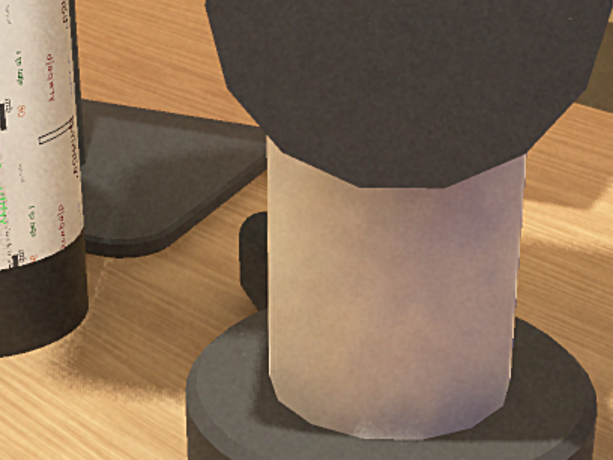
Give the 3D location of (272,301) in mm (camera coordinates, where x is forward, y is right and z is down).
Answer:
(490, -11, 24)

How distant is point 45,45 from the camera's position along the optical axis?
55.7cm

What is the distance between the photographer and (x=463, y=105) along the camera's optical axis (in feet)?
1.332

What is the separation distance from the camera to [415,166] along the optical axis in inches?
16.29

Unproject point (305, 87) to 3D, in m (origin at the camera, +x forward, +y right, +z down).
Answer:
(0.406, 0.000, -0.040)

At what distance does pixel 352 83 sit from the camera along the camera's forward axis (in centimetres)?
40.5

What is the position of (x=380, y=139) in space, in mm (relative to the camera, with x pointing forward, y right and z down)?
(411, 21, -26)

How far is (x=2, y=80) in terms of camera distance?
21.51 inches

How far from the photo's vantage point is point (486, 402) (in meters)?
0.482

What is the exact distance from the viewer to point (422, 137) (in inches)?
16.15

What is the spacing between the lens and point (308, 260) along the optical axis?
1.502 ft

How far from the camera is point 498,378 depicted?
484 mm
